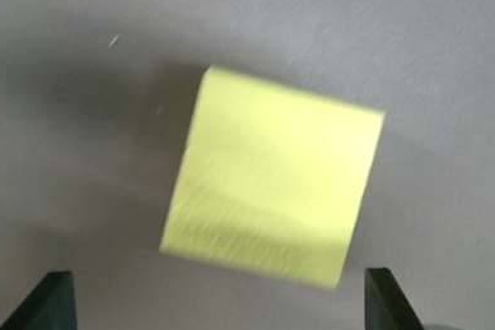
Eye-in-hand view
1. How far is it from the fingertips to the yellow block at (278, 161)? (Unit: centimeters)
4.5
